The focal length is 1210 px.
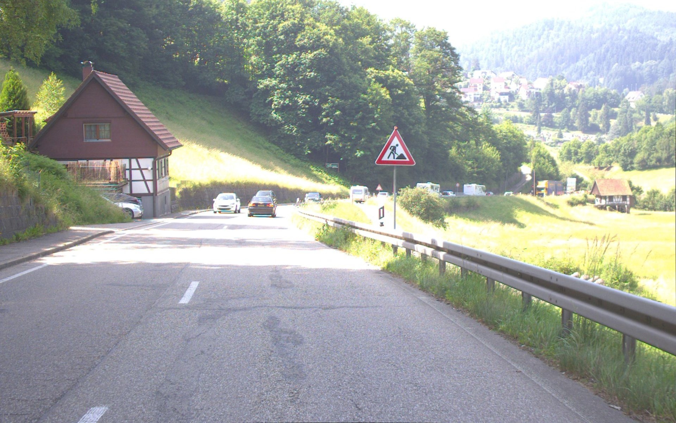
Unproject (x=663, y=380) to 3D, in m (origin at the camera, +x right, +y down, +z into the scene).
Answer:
(2.30, 1.20, 8.46)

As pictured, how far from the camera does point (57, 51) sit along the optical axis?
3638 cm

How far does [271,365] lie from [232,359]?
49cm

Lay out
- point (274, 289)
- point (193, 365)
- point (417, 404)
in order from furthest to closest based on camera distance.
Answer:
point (274, 289)
point (193, 365)
point (417, 404)

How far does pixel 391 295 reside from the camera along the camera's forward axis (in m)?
17.6

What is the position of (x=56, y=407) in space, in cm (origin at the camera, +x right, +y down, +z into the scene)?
(-197, 140, 850)

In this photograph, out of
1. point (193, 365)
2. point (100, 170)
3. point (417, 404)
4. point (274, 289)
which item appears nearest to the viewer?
point (417, 404)

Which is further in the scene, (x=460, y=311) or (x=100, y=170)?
(x=100, y=170)

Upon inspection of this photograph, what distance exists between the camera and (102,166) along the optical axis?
66.2 meters

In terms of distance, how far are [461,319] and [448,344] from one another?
8.01 ft

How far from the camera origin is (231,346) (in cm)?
1179

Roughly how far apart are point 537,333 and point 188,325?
402cm

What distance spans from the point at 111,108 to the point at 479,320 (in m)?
57.5

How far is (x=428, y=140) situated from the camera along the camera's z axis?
25057 millimetres

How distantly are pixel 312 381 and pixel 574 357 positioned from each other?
2.20 meters

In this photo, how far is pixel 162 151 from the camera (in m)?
69.9

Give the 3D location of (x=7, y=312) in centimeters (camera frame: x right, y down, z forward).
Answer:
(-407, 129, 1495)

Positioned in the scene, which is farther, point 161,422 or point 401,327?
point 401,327

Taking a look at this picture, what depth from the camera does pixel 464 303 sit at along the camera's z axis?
51.6 ft

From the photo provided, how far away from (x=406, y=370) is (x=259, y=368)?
49.6 inches

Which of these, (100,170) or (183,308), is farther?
(100,170)

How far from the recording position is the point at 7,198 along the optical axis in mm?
31336

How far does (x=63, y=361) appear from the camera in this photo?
10.8 metres
